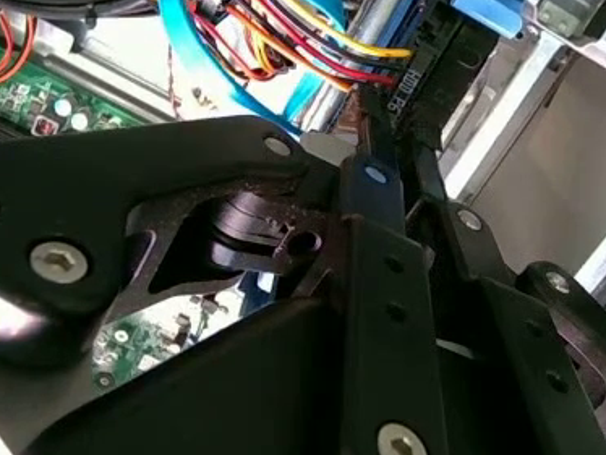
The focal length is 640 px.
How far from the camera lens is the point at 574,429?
77 mm

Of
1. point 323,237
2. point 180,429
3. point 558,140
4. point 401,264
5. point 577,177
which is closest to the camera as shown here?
point 180,429

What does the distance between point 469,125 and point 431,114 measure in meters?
0.011

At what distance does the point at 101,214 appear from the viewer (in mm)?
80

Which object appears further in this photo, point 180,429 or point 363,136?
point 363,136

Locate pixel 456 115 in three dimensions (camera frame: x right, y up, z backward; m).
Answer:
(0.042, 0.031, -0.171)

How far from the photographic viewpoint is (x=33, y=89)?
32.2cm

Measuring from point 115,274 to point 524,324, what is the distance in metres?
0.057

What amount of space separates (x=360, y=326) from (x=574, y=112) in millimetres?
222

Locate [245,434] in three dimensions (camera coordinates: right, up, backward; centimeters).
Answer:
(-0.6, -2.1, -6.8)

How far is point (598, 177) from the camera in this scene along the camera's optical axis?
213 mm

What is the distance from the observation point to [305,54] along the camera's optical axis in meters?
0.169

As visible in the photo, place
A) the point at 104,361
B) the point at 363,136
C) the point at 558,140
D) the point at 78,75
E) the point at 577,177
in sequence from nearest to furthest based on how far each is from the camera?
the point at 363,136
the point at 577,177
the point at 558,140
the point at 78,75
the point at 104,361

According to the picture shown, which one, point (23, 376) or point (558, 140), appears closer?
point (23, 376)

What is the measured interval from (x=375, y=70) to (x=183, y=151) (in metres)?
0.082

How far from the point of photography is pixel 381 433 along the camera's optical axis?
0.066 metres

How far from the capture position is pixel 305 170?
0.115m

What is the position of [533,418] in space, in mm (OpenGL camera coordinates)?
(28, -23, -76)

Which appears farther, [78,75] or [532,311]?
[78,75]

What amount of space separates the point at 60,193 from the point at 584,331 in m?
0.085

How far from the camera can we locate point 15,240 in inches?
2.83

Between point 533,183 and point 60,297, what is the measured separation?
0.802 feet

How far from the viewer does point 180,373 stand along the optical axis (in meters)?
0.072
